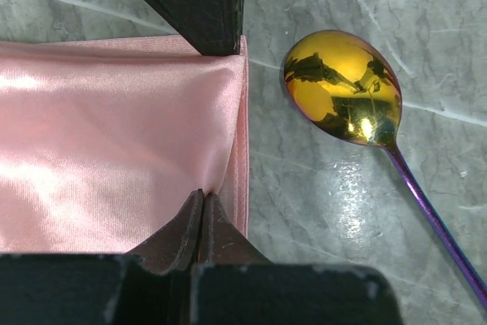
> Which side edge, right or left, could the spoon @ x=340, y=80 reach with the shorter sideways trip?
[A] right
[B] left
A
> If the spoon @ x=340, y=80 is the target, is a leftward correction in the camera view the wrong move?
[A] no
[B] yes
B
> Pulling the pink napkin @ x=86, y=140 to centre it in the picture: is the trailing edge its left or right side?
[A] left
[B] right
A
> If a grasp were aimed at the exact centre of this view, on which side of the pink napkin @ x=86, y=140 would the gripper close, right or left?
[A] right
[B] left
A
